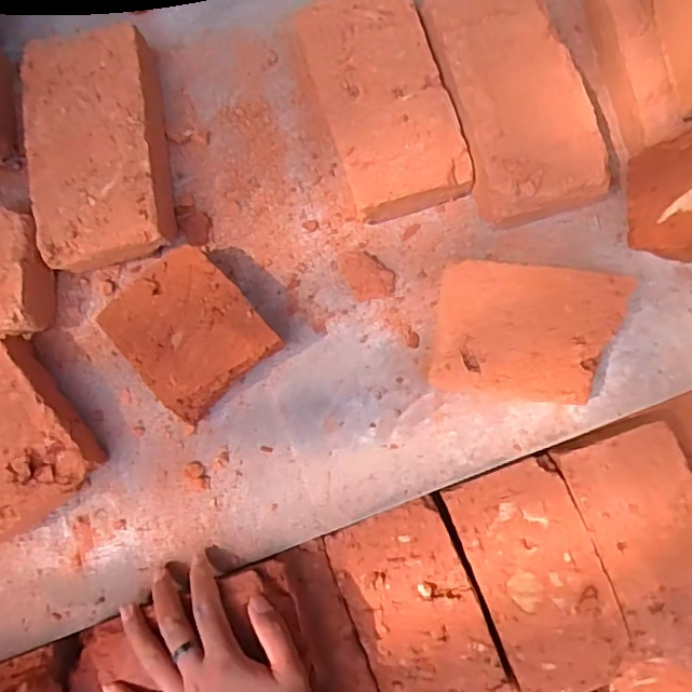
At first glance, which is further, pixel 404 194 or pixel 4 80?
pixel 4 80

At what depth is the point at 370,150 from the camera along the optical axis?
1.618 feet

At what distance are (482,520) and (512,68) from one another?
1.225ft

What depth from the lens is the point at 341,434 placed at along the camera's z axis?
1.688 ft

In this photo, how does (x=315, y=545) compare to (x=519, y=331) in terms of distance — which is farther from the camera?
(x=315, y=545)

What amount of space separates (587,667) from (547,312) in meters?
0.300

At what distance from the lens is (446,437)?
51.2 centimetres

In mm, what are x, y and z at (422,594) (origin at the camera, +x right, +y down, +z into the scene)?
(65, 210, 512)

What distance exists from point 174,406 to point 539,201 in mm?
327

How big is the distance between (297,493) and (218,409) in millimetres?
99

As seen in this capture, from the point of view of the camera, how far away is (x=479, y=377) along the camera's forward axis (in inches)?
18.33

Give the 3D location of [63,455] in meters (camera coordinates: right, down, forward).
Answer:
(-0.222, 0.086, 0.474)

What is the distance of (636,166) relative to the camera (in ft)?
1.617

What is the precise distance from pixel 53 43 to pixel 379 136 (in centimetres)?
29.1

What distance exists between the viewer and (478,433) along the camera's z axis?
512mm

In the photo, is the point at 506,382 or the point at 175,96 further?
the point at 175,96

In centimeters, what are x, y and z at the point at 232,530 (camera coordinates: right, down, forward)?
(-9.5, 15.5, 50.8)

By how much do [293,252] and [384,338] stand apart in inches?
4.39

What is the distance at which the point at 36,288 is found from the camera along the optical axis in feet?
1.648

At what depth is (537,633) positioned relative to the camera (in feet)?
1.671

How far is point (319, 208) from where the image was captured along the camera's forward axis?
0.541 metres
